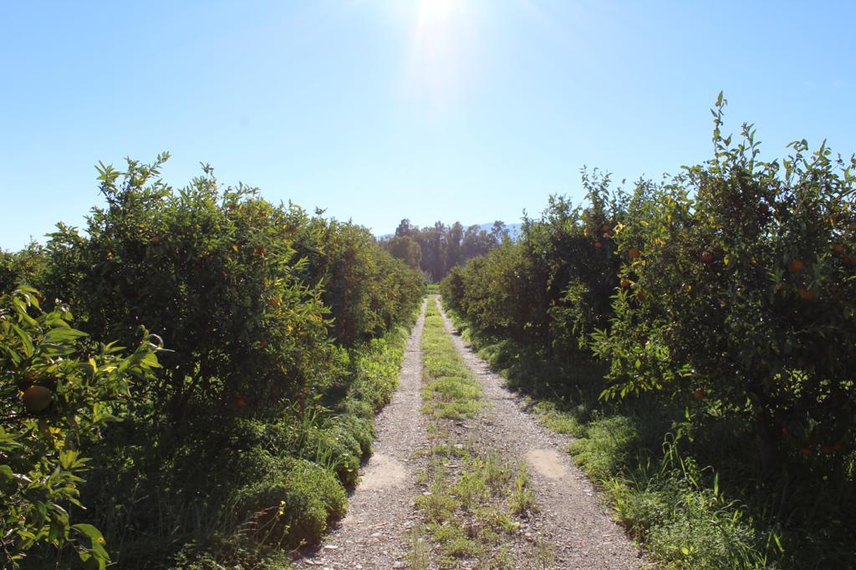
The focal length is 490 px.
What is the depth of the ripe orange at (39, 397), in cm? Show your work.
Edges: (22, 399), (53, 399)
Real size ≈ 9.4 cm
Size in pixels = 53 - 22 = 31 px
Distance from the camera = focal length · real size / size in pixels = 490 · 9.4 / 31 = 148.6 cm
